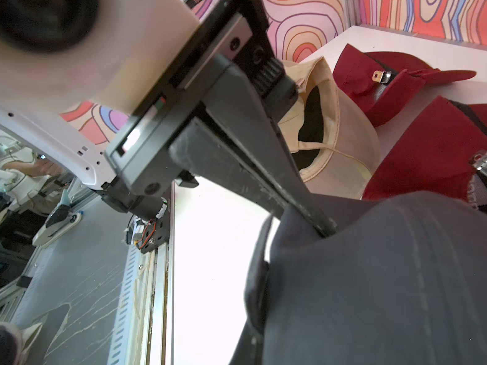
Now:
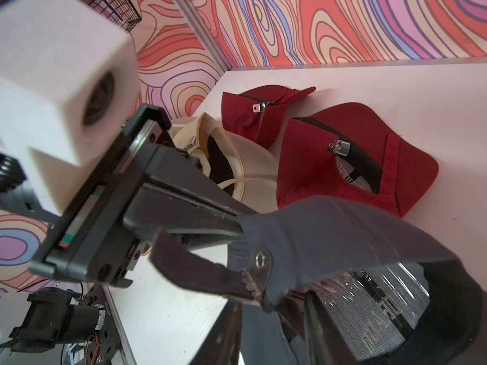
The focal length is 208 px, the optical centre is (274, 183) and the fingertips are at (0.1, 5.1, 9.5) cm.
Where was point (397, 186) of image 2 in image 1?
out of view
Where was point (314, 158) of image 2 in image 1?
[442, 164]
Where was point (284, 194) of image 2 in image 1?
[378, 189]
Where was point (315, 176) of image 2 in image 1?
[427, 187]
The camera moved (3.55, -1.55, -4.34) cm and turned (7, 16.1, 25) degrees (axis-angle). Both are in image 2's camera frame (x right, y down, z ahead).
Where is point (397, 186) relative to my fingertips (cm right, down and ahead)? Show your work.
In image 1: out of view, so can't triangulate
Estimated depth ≈ 29.1 cm
Right of the camera = (x - centre x) · depth / focal length = (397 - 274) · 29.1 / 208 = 17.2 cm
Down from the camera = (y - centre y) · depth / focal length = (186 - 183) · 29.1 / 208 = 0.4 cm
Offset = (right, down, depth) - fingertips = (17.2, 0.4, 29.1) - (0.1, 5.1, 9.5) = (17.1, -4.7, 19.6) cm
Between the fingers? no
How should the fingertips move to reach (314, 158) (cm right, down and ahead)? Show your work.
In image 1: (442, 164)
Lens distortion: small
With the camera's turn undone = (442, 164) rotated by (-7, -16.1, -25) degrees = (347, 143)
Disparity in x = 347 - 314 = 33 px
Pixels from centre = 347 - 274 = 73 px
Depth = (focal length · move right - pixels from centre · move ahead) / disparity = (208 · 3.55 - 73 · (-4.34)) / 33 = (738.4 - (-316.82)) / 33 = 1055.22 / 33 = 32.0 cm
Right of the camera ≈ 6.1 cm
Down from the camera ≈ -3.6 cm
Offset = (right, down, depth) - fingertips = (6.1, -3.6, 32.0) - (0.1, 5.1, 9.5) = (6.0, -8.7, 22.5) cm
Between the fingers? no
